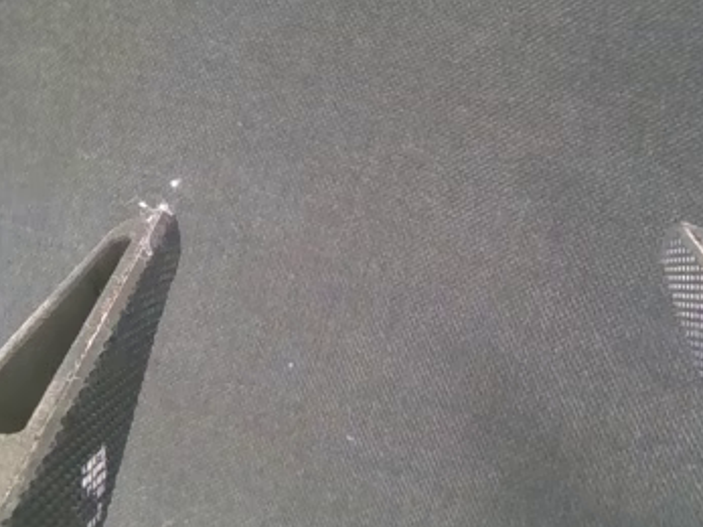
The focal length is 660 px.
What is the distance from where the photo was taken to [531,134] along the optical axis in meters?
0.224

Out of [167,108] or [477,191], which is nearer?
[477,191]

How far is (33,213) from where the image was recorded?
27.6 centimetres

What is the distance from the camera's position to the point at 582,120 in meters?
0.222

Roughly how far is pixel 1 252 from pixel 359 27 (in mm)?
179

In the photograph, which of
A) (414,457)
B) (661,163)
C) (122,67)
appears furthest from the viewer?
(122,67)

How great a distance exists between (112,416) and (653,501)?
7.56 inches

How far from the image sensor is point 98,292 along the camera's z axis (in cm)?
10.6

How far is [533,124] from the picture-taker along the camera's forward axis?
224 mm

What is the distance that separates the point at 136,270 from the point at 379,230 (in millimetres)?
135

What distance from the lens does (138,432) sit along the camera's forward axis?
26.6cm

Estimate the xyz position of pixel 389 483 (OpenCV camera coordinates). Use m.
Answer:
(0.014, 0.081, 0.241)

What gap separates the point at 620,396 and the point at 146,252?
0.565 feet

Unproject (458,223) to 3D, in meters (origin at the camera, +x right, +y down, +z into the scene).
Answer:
(0.038, -0.014, 0.229)

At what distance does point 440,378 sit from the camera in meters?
0.234

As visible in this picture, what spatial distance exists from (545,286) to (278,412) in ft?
0.358

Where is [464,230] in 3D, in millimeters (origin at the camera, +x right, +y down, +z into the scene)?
(40, -12, 229)

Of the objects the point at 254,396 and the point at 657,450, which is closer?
the point at 657,450

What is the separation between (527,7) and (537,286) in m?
0.096

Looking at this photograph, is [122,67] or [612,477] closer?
[612,477]

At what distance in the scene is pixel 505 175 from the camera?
0.226 metres

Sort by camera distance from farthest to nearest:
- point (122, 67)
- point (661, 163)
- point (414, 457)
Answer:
point (122, 67)
point (414, 457)
point (661, 163)

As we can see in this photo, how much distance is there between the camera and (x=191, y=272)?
0.256 m
